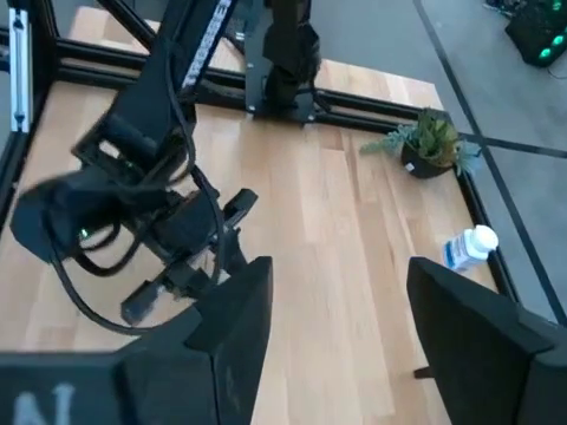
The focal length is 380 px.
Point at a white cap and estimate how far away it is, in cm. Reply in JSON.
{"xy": [484, 240], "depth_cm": 57.7}
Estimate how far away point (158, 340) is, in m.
0.061
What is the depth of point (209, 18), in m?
0.308
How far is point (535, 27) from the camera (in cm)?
318.9
